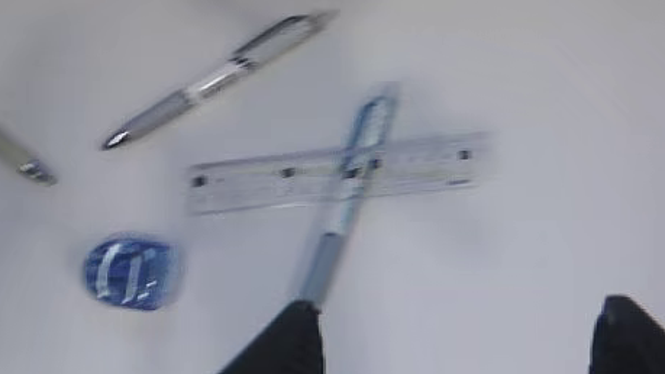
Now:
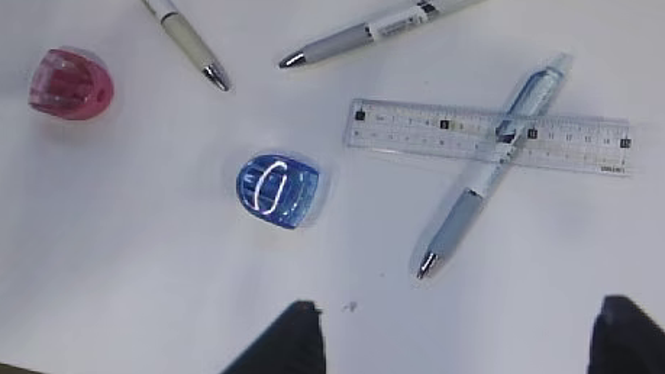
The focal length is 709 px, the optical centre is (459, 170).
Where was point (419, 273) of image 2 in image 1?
hidden
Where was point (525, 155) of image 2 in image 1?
[374, 186]
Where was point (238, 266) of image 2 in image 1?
[101, 363]
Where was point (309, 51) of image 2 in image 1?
[132, 127]
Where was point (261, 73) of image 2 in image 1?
[85, 160]
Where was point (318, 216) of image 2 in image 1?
[178, 292]
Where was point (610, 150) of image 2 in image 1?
[454, 163]
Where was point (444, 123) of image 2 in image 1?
[286, 172]
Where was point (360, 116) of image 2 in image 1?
[198, 182]
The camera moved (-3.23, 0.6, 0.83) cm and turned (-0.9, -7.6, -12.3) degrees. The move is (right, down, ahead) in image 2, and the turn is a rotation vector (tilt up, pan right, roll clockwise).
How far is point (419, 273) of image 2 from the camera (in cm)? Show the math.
In image 1: hidden, so can't triangulate
Depth by eye ≈ 38.8 cm
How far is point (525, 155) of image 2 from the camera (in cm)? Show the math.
In image 1: (374, 186)
Lens distortion: small
Without the rotation = (374, 186) rotated by (0.9, 7.6, 12.3) degrees = (467, 167)
Disparity in x = 467 - 525 = -58 px
Pixels from centre = 467 - 459 = 8 px
Depth = (focal length × move right - pixels from centre × move ahead) / disparity = (709 × (-3.23) - 8 × 0.83) / (-58) = (-2290.07 - 6.64) / (-58) = -2296.71 / (-58) = 39.6 cm
